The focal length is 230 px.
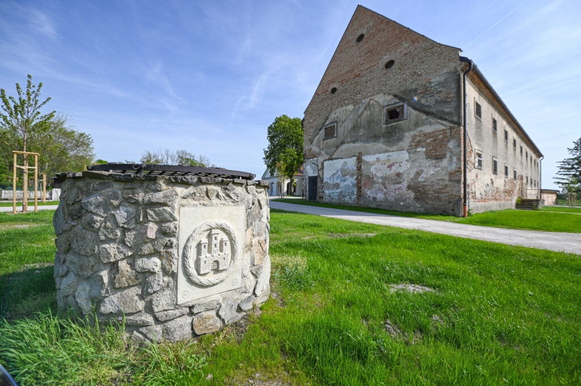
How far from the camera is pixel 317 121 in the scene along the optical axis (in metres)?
17.8

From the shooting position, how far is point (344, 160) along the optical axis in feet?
50.2

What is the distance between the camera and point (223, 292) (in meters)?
2.25

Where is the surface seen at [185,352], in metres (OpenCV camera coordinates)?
(-0.84, 1.28, 1.83)

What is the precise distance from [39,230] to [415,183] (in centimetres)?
1447

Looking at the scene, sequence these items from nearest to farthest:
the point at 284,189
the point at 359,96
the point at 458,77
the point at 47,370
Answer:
the point at 47,370 < the point at 458,77 < the point at 359,96 < the point at 284,189

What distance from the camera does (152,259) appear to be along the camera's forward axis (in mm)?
1907

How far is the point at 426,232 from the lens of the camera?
679 centimetres

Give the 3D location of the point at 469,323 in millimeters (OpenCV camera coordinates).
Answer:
(1811, 1320, 2318)

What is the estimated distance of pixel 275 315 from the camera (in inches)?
95.9

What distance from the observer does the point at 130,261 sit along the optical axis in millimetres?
1883

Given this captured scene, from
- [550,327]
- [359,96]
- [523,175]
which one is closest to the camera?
[550,327]

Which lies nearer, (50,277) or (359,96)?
(50,277)

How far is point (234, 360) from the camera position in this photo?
1816 millimetres

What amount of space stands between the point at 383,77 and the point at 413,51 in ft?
6.08

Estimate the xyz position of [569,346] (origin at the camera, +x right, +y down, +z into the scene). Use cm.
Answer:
(244, 134, 200)

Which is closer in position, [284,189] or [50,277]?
[50,277]

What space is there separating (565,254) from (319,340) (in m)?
5.79

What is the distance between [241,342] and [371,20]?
18175mm

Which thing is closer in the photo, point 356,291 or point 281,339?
point 281,339

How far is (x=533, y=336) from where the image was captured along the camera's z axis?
216 centimetres

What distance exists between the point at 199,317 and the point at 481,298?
3.26 metres

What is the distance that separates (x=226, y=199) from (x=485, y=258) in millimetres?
4948
